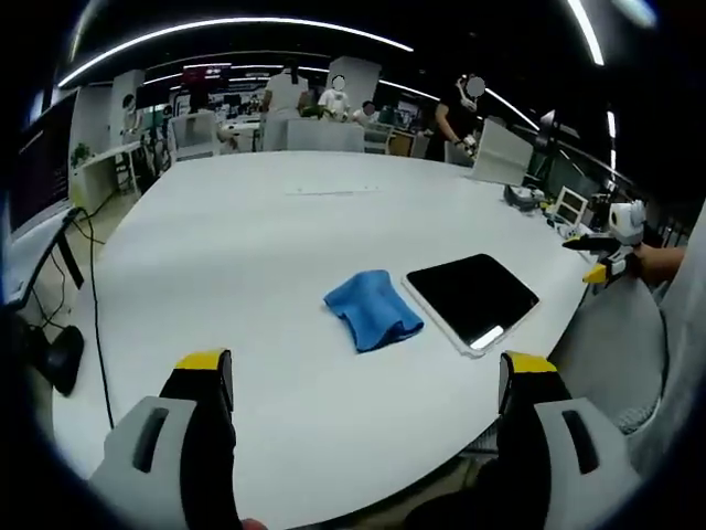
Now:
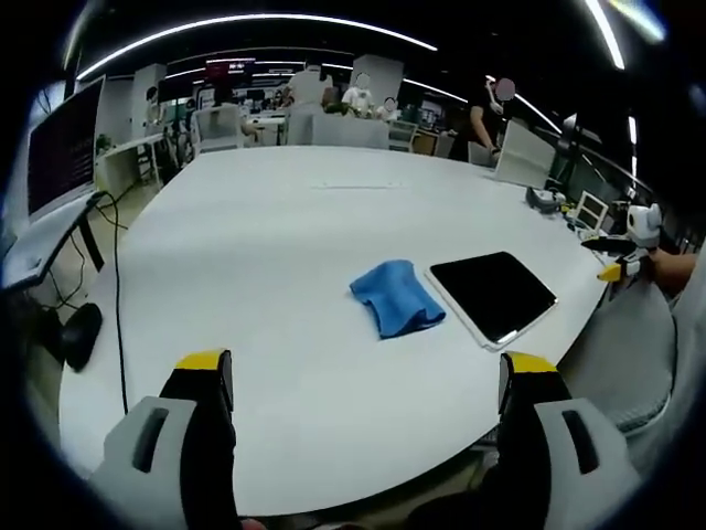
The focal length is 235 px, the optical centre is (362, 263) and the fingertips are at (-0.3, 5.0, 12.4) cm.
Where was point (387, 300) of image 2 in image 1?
[362, 312]
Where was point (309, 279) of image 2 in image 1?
[284, 293]
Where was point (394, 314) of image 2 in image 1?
[370, 326]
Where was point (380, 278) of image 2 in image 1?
[355, 290]
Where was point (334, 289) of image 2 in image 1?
[310, 303]
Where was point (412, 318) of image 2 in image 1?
[389, 330]
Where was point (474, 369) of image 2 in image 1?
[456, 377]
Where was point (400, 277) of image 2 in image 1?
[376, 287]
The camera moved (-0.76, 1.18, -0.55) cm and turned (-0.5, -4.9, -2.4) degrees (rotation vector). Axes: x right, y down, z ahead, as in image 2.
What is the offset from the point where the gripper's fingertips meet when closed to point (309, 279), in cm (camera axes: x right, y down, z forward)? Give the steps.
In image 1: (284, 293)
Lens distortion: small
With the camera's turn undone = (284, 293) rotated by (0.5, 4.9, 2.4) degrees = (305, 287)
Shift in y = 287 - 279 = 8 px, too small to triangulate
Estimated depth ≈ 31.5 cm
Right of the camera ≈ -7.3 cm
Down from the camera ≈ 2.3 cm
Offset = (right, down, depth) - fingertips = (-7.3, 2.3, 31.5) - (-0.3, 5.0, 12.4) = (-7.0, -2.7, 19.1) cm
If I closed now, would that point be between the fingertips? no
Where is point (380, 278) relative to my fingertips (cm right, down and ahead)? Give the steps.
In image 1: (355, 290)
Lens distortion: small
With the camera's turn undone = (355, 290) rotated by (0.5, 4.9, 2.4) degrees = (374, 288)
Shift in y = 288 - 278 = 10 px
Pixels from centre = 288 - 263 = 25 px
Depth = (focal length * move down - pixels from centre * move ahead) / shift = (235 * 1.18 - 25 * (-0.55)) / 10 = (277.3 - (-13.75)) / 10 = 291.05 / 10 = 29.1 cm
Right of the camera = (x - centre x) * depth / focal length = (380 - 362) * 29.1 / 235 = 2.2 cm
Down from the camera = (y - centre y) * depth / focal length = (278 - 263) * 29.1 / 235 = 1.9 cm
Offset = (right, down, depth) - fingertips = (2.2, 1.9, 29.1) - (-0.3, 5.0, 12.4) = (2.5, -3.1, 16.7) cm
If I closed now, would that point be between the fingertips? no
